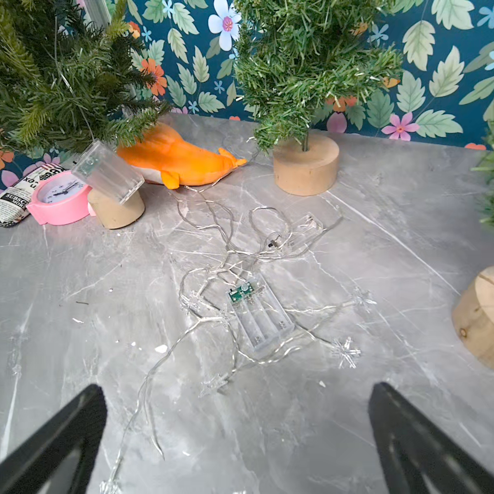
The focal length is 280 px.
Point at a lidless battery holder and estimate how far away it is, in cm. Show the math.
Pixel: (265, 321)
Edge pixels: (240, 285), (276, 342)
Apparent span = √((276 - 240)² + (342 - 285)²) = 67 px
Physical span ≈ 8.0 cm
Distance = focal length × physical span / apparent span = 280 × 8.0 / 67 = 33.4 cm
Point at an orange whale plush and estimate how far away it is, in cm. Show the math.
Pixel: (174, 163)
Edge pixels: (168, 187), (187, 142)
Apparent span = √((187 - 168)² + (187 - 142)²) = 49 px
Physical span ≈ 8.0 cm
Distance = focal length × physical span / apparent span = 280 × 8.0 / 49 = 45.7 cm
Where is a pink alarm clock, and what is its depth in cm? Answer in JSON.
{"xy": [59, 199], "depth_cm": 50.0}
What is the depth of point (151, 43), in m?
0.68
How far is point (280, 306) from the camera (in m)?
0.34
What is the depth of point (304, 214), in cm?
43.5
